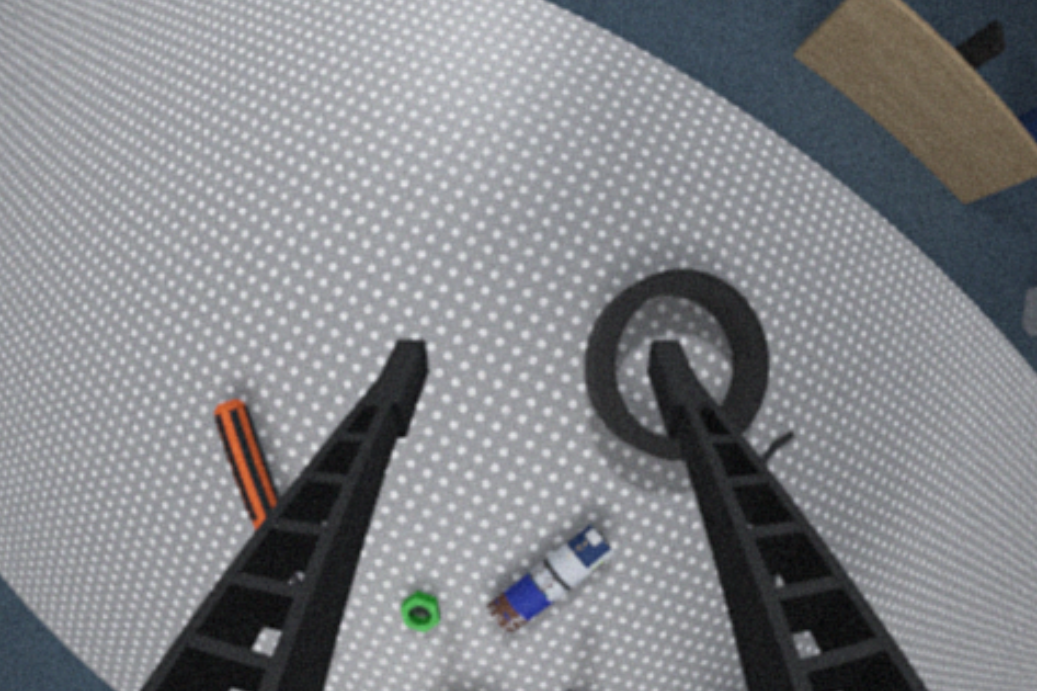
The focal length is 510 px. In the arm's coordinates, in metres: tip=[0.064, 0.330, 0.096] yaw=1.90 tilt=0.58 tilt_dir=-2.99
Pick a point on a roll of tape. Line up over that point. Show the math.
Roll of tape: pixel (720, 310)
Going straight down, the gripper lands at: (508, 364)
Error right in the picture ≈ 0.112 m
Error up in the picture ≈ 0.027 m
Picture right, in the arm's axes = (cos(yaw), sin(yaw)) = (cos(1.90), sin(1.90)) = (-0.323, 0.946)
Picture up, in the arm's axes = (-sin(yaw), cos(yaw)) = (-0.946, -0.323)
Move = error right · picture right + error up · picture up = 0.112 · (-0.323, 0.946) + 0.027 · (-0.946, -0.323) = (-0.062, 0.097) m
Target = tip + move = (0.064, 0.330) + (-0.062, 0.097) = (0.002, 0.427) m
Length of the move = √((-0.062)² + 0.097²) = 0.115 m
Lined up before moving (within 0.02 m)? 0.115 ≥ 0.02, so no
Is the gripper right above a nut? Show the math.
Nut: pixel (415, 619)
Going straight down, the gripper lands at: (508, 364)
Error right in the picture ≈ -0.051 m
Error up in the picture ≈ -0.140 m
Picture right, in the arm's axes = (cos(yaw), sin(yaw)) = (cos(1.90), sin(1.90)) = (-0.323, 0.946)
Picture up, in the arm's axes = (-sin(yaw), cos(yaw)) = (-0.946, -0.323)
Move = error right · picture right + error up · picture up = -0.051 · (-0.323, 0.946) + (-0.140) · (-0.946, -0.323) = (0.149, -0.003) m
Target = tip + move = (0.064, 0.330) + (0.149, -0.003) = (0.213, 0.327) m
Length of the move = √(0.149² + (-0.003)²) = 0.149 m
Lined up (within 0.02 m)? 0.149 ≥ 0.02, so no
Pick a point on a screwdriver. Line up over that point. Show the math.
Screwdriver: pixel (246, 461)
Going straight down, the gripper lands at: (508, 364)
Error right in the picture ≈ -0.134 m
Error up in the picture ≈ -0.053 m
Picture right, in the arm's axes = (cos(yaw), sin(yaw)) = (cos(1.90), sin(1.90)) = (-0.323, 0.946)
Picture up, in the arm's axes = (-sin(yaw), cos(yaw)) = (-0.946, -0.323)
Move = error right · picture right + error up · picture up = -0.134 · (-0.323, 0.946) + (-0.053) · (-0.946, -0.323) = (0.093, -0.110) m
Target = tip + move = (0.064, 0.330) + (0.093, -0.110) = (0.157, 0.220) m
Length of the move = √(0.093² + (-0.110)²) = 0.144 m
Lined up before moving (within 0.02 m)? 0.144 ≥ 0.02, so no
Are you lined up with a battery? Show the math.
Battery: pixel (551, 580)
Going straight down, the gripper lands at: (508, 364)
Error right in the picture ≈ 0.020 m
Error up in the picture ≈ -0.109 m
Picture right, in the arm's axes = (cos(yaw), sin(yaw)) = (cos(1.90), sin(1.90)) = (-0.323, 0.946)
Picture up, in the arm's axes = (-sin(yaw), cos(yaw)) = (-0.946, -0.323)
Move = error right · picture right + error up · picture up = 0.020 · (-0.323, 0.946) + (-0.109) · (-0.946, -0.323) = (0.097, 0.054) m
Target = tip + move = (0.064, 0.330) + (0.097, 0.054) = (0.161, 0.384) m
Length of the move = √(0.097² + 0.054²) = 0.111 m
Lined up (within 0.02 m)? 0.111 ≥ 0.02, so no
